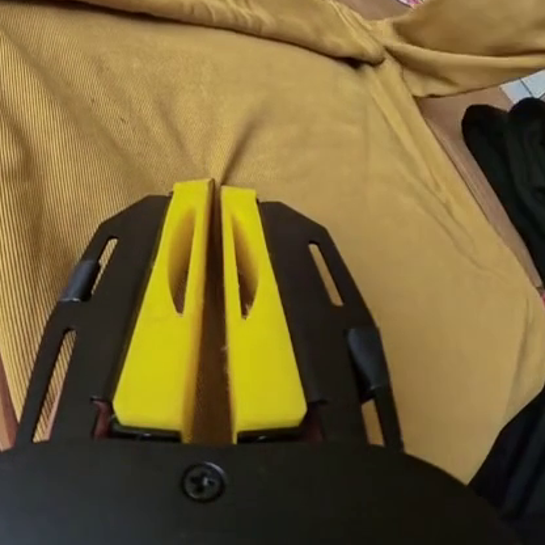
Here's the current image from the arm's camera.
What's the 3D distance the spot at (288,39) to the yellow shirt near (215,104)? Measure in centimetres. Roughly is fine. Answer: 17 centimetres
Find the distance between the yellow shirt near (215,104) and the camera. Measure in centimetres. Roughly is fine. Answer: 23 centimetres
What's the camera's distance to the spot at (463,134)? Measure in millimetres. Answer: 577 millimetres
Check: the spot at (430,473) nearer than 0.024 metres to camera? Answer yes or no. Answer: no
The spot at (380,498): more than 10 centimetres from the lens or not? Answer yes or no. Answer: no
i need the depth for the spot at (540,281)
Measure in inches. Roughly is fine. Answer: 21 inches
